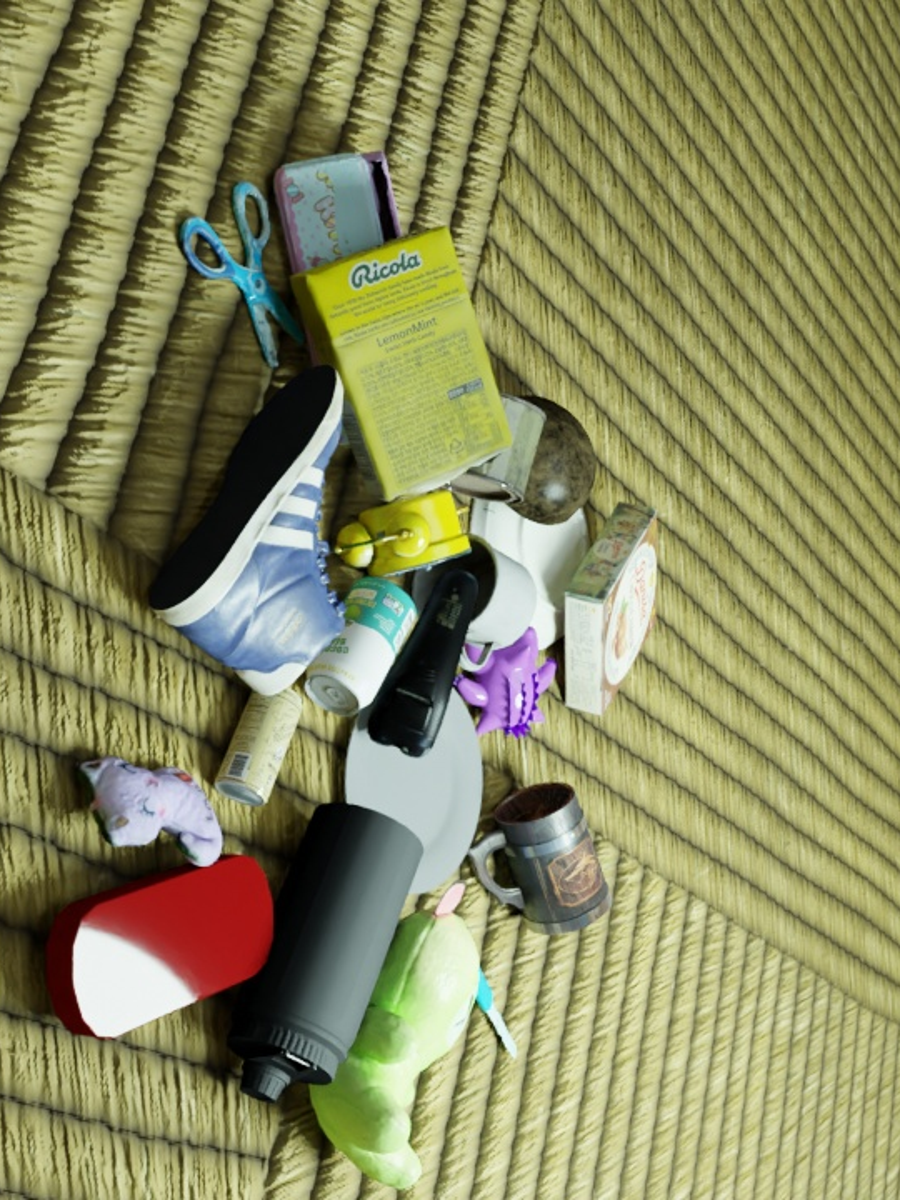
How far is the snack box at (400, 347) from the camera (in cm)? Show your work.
Edge pixels: (369, 248), (445, 485)
True size parallel to the image plane ~ 18.5 cm
Apparent size = sqrt((445 - 369)**2 + (485 - 248)**2) = 249 px
Focal length ~ 1530 px
Distance = focal length * true size / apparent size = 1530 * 18.5 / 249 = 113.7 cm
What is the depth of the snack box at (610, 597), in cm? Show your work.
Edge pixels: (614, 509), (605, 712)
True size parallel to the image plane ~ 18.9 cm
Apparent size = sqrt((614 - 605)**2 + (712 - 509)**2) = 203 px
Distance = focal length * true size / apparent size = 1530 * 18.9 / 203 = 142.4 cm
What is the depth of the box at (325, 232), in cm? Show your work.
Edge pixels: (284, 164), (323, 362)
True size parallel to the image plane ~ 15.7 cm
Apparent size = sqrt((323 - 284)**2 + (362 - 164)**2) = 202 px
Distance = focal length * true size / apparent size = 1530 * 15.7 / 202 = 118.9 cm
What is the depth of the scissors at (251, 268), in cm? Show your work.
Edge pixels: (178, 231), (278, 365)
True size parallel to the image plane ~ 12.0 cm
Apparent size = sqrt((278 - 178)**2 + (365 - 231)**2) = 167 px
Distance = focal length * true size / apparent size = 1530 * 12.0 / 167 = 109.9 cm
